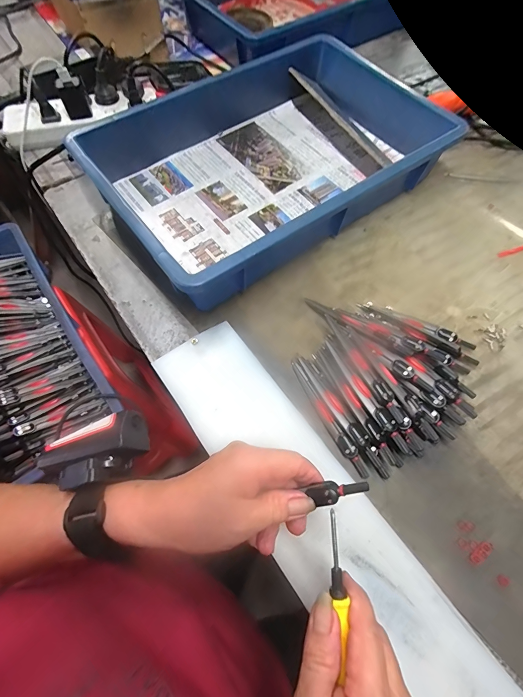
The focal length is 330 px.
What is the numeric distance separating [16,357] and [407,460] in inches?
20.26

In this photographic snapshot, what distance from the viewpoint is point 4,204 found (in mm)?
1170

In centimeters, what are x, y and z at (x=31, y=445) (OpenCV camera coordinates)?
(-29.1, 12.3, 41.3)

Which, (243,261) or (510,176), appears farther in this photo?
(510,176)

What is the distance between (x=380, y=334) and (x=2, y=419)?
0.467m

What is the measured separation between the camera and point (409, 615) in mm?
253

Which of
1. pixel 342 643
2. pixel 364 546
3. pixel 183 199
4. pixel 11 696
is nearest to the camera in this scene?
pixel 11 696

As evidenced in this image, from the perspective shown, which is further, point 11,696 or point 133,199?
point 133,199

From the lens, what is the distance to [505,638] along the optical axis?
256 millimetres

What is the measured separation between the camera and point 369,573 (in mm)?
267

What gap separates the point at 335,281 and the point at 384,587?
1.021 ft

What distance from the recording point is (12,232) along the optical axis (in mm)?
553

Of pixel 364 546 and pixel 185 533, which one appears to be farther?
pixel 364 546

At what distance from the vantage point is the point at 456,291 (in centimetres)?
39.9

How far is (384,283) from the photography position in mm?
406

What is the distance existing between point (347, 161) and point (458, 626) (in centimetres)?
55.4

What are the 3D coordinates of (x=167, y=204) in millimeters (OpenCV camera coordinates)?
(-129, -197, 444)

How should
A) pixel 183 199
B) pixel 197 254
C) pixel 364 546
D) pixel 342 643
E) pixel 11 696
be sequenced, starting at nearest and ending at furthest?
1. pixel 11 696
2. pixel 342 643
3. pixel 364 546
4. pixel 197 254
5. pixel 183 199

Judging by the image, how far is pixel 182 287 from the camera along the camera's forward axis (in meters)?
0.308

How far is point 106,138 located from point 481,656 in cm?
64.1

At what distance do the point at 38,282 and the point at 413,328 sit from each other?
0.586m

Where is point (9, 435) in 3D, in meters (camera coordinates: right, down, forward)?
(-0.314, 0.108, 0.405)

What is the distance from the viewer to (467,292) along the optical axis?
1.304 ft
